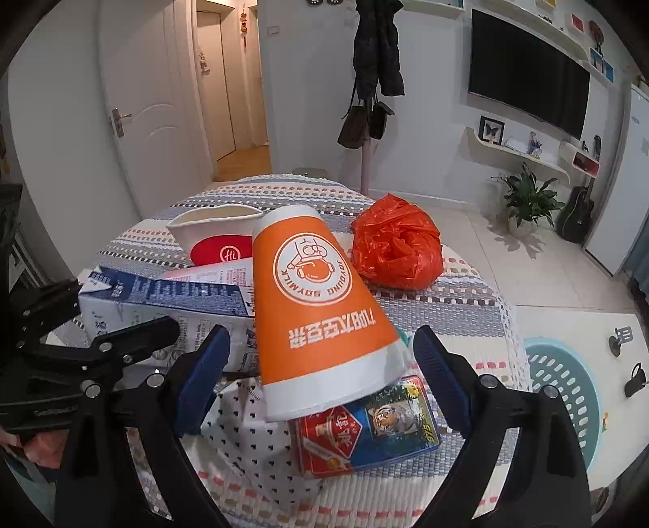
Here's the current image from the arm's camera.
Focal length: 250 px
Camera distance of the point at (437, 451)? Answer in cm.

12.8 centimeters

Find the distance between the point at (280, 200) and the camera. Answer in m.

0.355 meters

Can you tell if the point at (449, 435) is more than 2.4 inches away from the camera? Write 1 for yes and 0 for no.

1

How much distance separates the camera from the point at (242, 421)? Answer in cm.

12.8 centimeters

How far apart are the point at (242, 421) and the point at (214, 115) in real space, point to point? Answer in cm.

316.8 centimeters

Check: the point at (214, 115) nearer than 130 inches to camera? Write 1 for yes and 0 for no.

1

